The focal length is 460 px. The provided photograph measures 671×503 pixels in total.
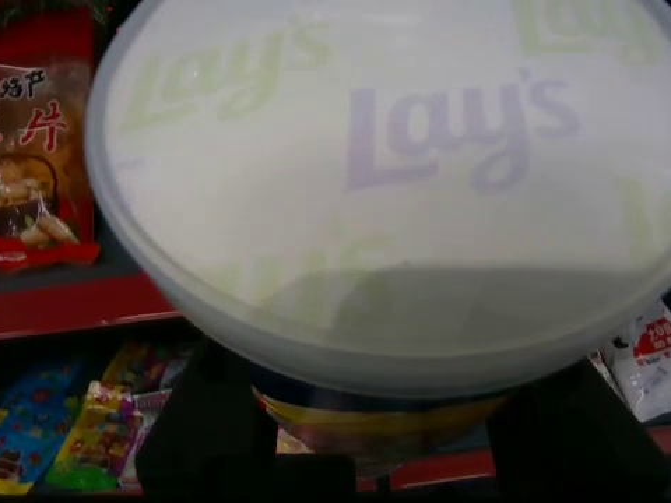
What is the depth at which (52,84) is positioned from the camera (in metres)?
0.427

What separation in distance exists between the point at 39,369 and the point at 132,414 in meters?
0.231

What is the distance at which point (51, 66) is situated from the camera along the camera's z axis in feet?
1.430

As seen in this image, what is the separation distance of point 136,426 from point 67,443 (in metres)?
0.113

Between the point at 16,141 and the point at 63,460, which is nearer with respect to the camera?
the point at 16,141

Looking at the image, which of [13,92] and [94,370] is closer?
[13,92]

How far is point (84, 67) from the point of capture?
1.489 ft

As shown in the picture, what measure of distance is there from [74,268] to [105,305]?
4.4 cm

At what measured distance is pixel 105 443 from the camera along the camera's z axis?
0.689 metres

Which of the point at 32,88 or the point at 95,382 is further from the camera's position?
the point at 95,382

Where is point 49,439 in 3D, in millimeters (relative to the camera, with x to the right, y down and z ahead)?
(-454, 300, 722)

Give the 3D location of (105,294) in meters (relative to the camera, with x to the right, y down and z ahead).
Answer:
(-0.186, 0.035, 0.371)

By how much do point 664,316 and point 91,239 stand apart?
77.9cm

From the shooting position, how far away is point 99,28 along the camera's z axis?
0.470m

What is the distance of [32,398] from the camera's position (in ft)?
2.528

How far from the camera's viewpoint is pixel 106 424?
2.332 ft

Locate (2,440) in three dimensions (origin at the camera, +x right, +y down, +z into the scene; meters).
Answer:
(-0.536, 0.305, 0.731)

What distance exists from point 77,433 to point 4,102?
51.8 centimetres

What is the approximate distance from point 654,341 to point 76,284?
2.479 ft

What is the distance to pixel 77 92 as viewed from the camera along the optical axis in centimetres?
44.0

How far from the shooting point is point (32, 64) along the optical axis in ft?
1.430
